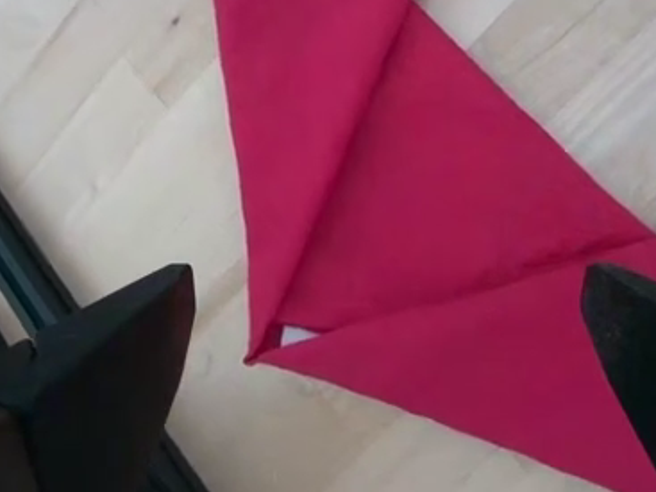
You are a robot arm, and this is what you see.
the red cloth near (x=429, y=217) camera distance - 25 cm.
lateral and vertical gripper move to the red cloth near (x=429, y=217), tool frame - Right by 3 cm, then down by 4 cm.
